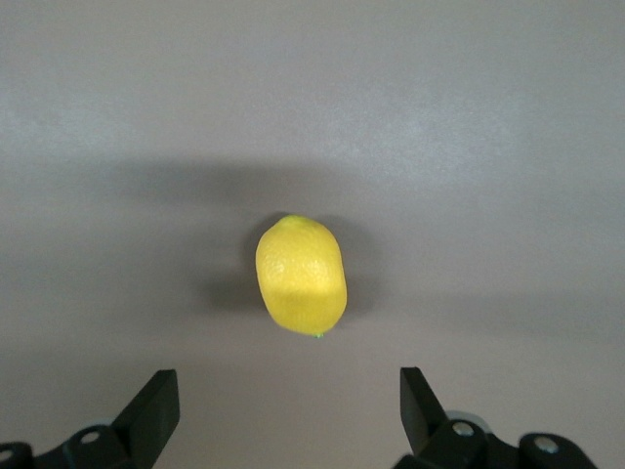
How far away along the pointing direction is the lemon @ (301, 275) from the gripper fingertips? 3.4 inches
Relative to the gripper's current aim, how far over and up or down is the lemon @ (301, 275)? right by 0.1 inches, then up by 1.0 inches
